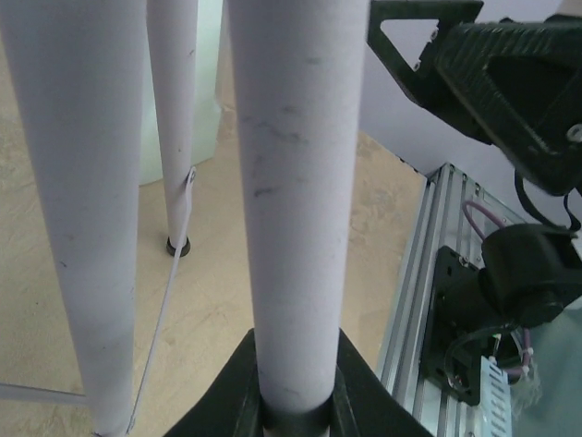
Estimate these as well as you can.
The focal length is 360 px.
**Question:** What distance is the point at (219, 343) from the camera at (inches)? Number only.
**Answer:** 11.4

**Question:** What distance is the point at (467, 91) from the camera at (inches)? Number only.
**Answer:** 5.3

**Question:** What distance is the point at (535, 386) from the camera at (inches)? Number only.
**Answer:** 16.9

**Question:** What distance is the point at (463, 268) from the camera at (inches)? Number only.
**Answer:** 19.0

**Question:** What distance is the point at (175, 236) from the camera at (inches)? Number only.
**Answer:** 11.6

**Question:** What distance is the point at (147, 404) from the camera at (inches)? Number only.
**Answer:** 9.6

